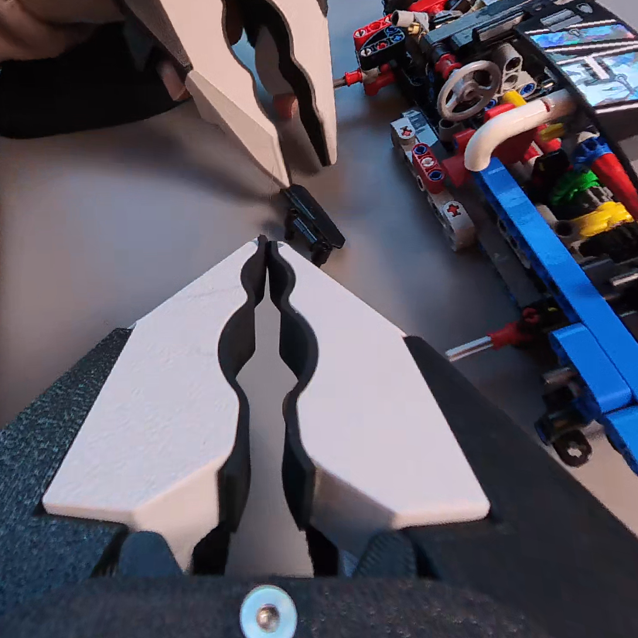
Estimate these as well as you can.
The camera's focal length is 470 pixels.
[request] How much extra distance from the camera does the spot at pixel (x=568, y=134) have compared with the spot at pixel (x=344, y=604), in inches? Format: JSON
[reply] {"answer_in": 4.1}
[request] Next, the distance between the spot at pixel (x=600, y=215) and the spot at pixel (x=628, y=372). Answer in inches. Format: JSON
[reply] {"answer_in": 2.5}
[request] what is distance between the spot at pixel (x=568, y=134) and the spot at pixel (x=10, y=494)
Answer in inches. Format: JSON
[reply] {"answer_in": 6.9}
